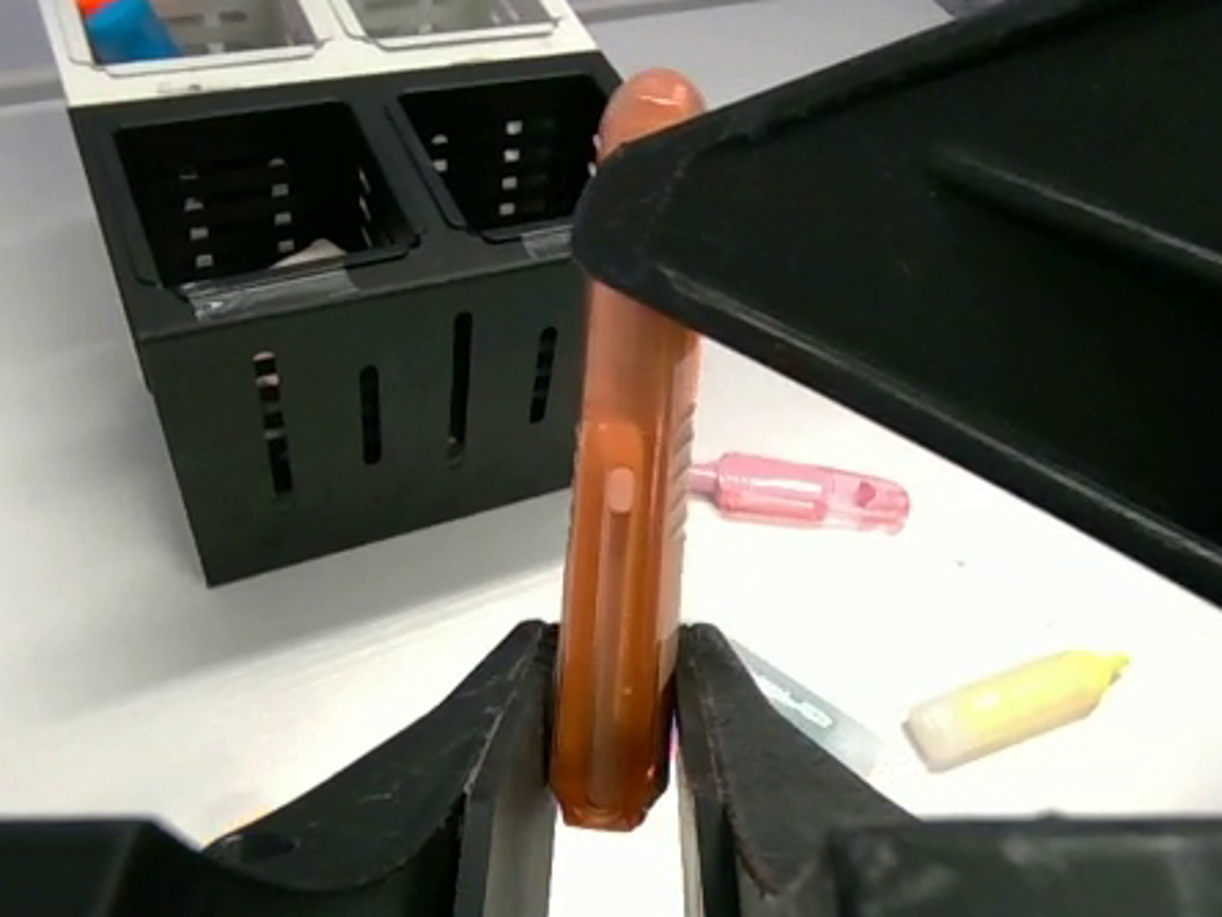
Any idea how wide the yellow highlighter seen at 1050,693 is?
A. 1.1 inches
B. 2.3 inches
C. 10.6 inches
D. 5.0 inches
A
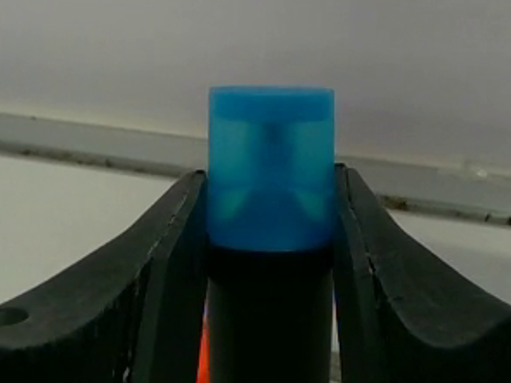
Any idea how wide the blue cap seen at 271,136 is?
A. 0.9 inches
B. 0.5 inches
A
